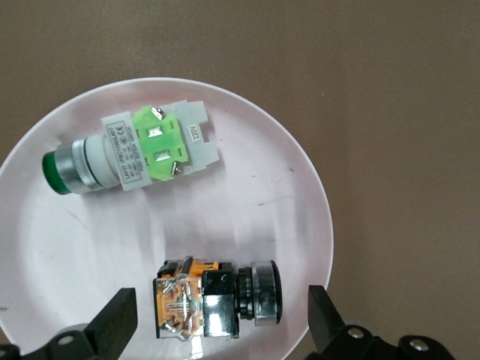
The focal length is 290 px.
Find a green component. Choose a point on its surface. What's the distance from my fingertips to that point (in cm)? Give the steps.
Where the fingertips would meet: at (224, 293), depth ≈ 16.4 cm
Green component: at (160, 140), depth ≈ 13.9 cm
Forward = object depth − fingertip depth = 13.9 − 16.4 = -2.5 cm
Right of the fingertips ≈ -2.9 cm
Down from the fingertips ≈ -8.3 cm
Straight-line distance = √(forward² + right² + down²) = √((-2.5)² + (-2.9)² + (-8.3)²) = 9.1 cm
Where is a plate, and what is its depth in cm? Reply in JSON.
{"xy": [72, 247], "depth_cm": 16.7}
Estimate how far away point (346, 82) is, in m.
0.17
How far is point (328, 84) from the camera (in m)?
0.17
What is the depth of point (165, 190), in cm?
17.0
